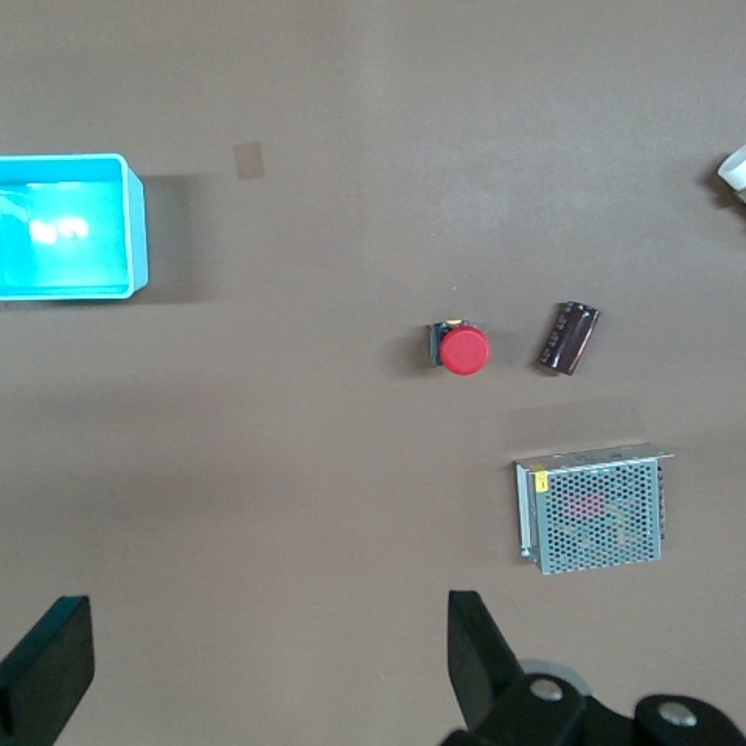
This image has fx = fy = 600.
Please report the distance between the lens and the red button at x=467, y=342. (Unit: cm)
I'd say 47.3 cm.
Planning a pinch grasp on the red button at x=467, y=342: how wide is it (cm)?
Best guess: 3.9 cm.
